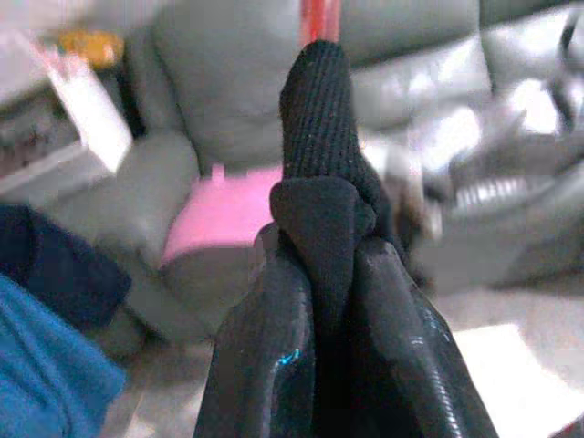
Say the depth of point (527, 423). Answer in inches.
It's roughly 32.8 inches from the lens.
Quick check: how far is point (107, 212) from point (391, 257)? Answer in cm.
It's about 93.2 centimetres.
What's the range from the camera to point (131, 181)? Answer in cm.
Looks like 98.9 centimetres.
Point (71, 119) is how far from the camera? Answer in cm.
The camera is 100.5 centimetres from point (71, 119).
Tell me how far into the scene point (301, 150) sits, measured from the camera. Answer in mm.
The camera is 84 millimetres from point (301, 150).
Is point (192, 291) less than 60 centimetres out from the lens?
no
